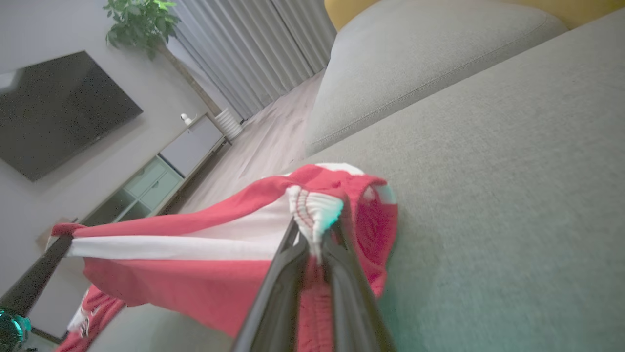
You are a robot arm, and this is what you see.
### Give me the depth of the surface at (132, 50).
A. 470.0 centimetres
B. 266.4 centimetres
B.

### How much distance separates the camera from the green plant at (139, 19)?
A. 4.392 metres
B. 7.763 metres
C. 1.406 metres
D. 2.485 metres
D.

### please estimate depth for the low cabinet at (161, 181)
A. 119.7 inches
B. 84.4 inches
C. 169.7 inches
B.

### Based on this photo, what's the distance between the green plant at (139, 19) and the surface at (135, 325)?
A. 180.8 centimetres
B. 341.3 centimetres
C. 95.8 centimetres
B.

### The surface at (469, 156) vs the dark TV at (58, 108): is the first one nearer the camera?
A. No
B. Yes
B.

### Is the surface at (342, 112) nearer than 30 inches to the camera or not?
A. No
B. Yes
B.

